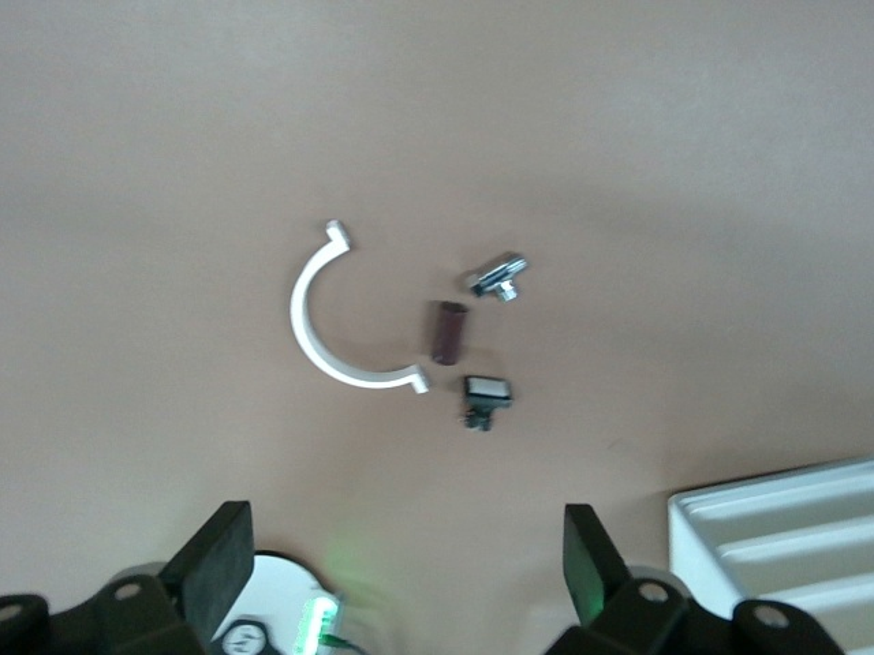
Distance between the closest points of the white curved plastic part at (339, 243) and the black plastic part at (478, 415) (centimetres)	4.1
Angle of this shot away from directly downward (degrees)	23
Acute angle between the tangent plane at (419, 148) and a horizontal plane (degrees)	0
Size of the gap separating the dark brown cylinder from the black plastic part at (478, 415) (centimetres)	3.2
